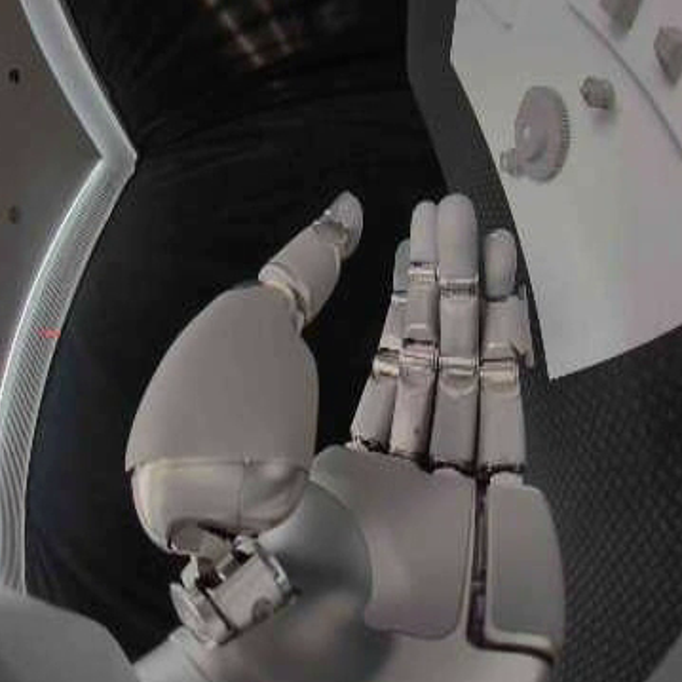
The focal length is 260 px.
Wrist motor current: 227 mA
Operator: Nearer to camera: the point at <240, 223>, or the point at <542, 132>?
Robot: In this photo, of the point at <240, 223> and the point at <542, 132>, the one closer to the camera is the point at <542, 132>.
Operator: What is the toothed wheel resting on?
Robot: A light-coloured panel.
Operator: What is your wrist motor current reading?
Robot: 227 mA
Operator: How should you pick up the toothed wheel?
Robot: Grip it gently by its rim.
Operator: What's the range from the camera to the surface at <189, 42> in cm?
Robot: The range from the camera to the surface at <189, 42> is 76.3 centimetres.
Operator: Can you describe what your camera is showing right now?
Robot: My pale grey robotic hand is in the foreground with its thumb and fingers extended, above dark surfaces. At the upper right is a light panel with a toothed wheel and some smaller pieces on it, and a light ribbed edge runs down the left side.
